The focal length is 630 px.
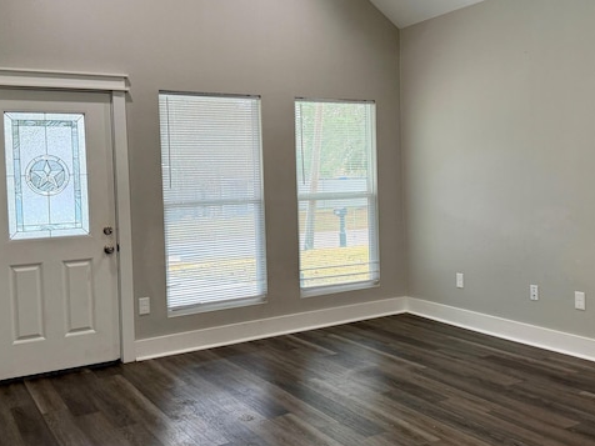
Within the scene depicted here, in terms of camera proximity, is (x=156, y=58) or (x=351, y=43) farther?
(x=351, y=43)

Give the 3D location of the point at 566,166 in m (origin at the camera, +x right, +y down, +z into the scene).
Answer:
(1.88, -0.39, 4.33)

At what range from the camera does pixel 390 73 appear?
18.8 ft

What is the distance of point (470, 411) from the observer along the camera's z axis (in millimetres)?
3429

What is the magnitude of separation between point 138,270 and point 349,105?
2.30 meters

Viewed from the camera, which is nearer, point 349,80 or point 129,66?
point 129,66

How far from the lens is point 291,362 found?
4455mm

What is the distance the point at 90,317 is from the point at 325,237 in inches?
80.5

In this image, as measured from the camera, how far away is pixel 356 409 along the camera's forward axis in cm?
354

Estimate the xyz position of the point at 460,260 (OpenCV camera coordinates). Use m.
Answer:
(1.38, 0.32, 5.31)

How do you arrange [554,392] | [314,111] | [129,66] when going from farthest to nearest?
1. [314,111]
2. [129,66]
3. [554,392]

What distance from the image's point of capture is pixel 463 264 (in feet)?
17.3

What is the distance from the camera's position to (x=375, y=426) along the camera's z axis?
3.28 m

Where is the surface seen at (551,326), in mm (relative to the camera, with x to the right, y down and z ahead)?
(1844, 752, 4532)

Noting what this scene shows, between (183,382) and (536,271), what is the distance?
8.66ft

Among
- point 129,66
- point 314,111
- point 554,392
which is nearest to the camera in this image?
point 554,392

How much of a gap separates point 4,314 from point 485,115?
378 cm

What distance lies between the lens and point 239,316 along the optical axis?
5106 mm

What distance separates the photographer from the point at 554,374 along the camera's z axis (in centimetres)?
399

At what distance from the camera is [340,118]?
18.1 feet

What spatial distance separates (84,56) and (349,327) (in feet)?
9.76

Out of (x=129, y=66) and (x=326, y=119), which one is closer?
(x=129, y=66)

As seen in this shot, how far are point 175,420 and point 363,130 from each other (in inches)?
124
